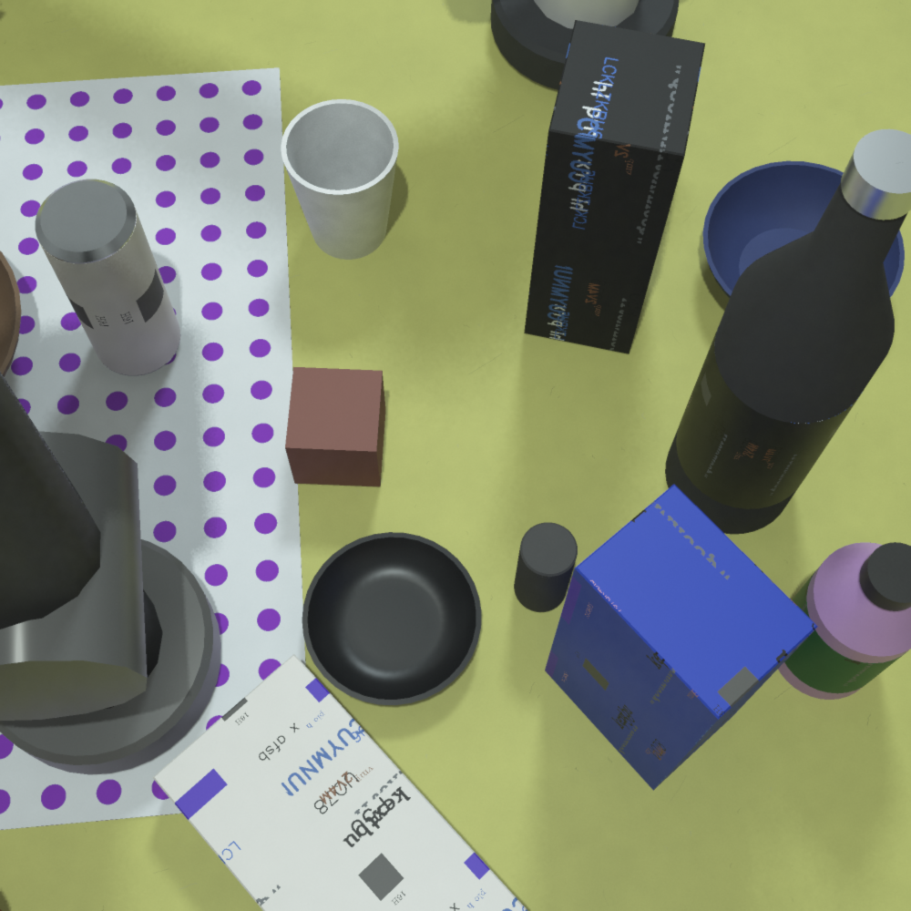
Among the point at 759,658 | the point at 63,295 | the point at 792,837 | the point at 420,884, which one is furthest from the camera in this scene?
the point at 63,295

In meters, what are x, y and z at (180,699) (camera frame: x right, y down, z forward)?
(-0.143, 0.127, 0.660)

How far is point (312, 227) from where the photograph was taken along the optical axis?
2.592 ft

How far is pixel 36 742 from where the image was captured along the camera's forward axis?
2.132 ft

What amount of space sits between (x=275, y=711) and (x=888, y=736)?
1.093 feet

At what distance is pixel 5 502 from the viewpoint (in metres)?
0.440

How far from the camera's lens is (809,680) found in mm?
681

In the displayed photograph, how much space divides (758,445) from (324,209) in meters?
0.295

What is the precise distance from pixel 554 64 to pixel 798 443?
13.95 inches

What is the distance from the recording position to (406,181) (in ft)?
2.753

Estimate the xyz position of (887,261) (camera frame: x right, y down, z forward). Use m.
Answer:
(0.269, -0.120, 0.787)

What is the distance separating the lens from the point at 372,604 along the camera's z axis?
0.715 meters

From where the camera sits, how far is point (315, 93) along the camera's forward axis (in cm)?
86.9

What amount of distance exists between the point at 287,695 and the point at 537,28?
1.559 ft

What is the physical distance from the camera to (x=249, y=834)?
2.071ft

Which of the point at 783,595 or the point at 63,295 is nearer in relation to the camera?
the point at 783,595

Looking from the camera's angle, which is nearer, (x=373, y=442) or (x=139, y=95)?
(x=373, y=442)

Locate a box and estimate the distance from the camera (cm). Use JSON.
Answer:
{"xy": [670, 635], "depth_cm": 53.3}
